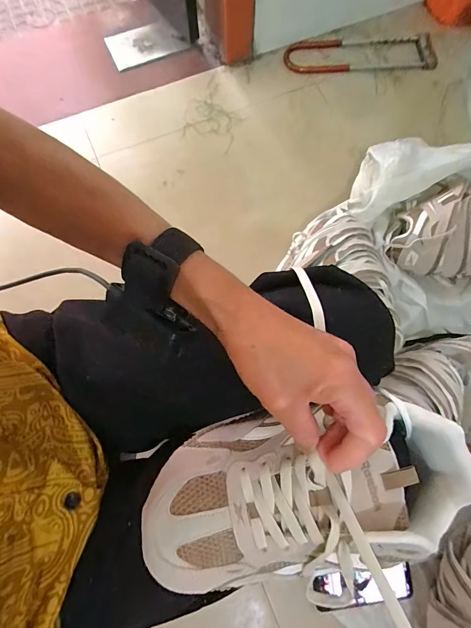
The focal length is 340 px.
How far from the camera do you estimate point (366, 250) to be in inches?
23.53

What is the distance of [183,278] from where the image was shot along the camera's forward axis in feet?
0.665

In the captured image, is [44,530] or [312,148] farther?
[312,148]

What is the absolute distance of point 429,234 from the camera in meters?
0.603

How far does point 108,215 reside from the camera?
199mm

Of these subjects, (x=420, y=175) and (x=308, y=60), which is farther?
(x=308, y=60)

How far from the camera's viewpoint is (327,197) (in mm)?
800

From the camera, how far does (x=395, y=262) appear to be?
66.0cm

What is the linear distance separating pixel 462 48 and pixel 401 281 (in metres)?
0.699

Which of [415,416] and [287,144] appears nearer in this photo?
[415,416]

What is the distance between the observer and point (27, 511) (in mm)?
250

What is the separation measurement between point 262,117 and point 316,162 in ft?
0.586

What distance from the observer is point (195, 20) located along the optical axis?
87.0cm

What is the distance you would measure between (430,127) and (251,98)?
0.464 metres

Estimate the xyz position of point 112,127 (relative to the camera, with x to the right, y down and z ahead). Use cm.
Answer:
(-30.8, -46.8, 84.6)

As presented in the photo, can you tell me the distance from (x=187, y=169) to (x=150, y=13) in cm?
48.2

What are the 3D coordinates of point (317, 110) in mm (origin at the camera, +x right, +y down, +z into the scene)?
(213, -530, 877)

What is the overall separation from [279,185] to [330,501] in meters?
0.728

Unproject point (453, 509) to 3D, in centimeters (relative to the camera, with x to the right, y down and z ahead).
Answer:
(16.2, 14.6, 25.1)

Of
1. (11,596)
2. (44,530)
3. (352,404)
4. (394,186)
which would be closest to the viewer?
(352,404)

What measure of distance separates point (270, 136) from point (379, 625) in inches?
40.12

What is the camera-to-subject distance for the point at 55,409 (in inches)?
11.46

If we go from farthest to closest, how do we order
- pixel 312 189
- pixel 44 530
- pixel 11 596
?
1. pixel 312 189
2. pixel 44 530
3. pixel 11 596
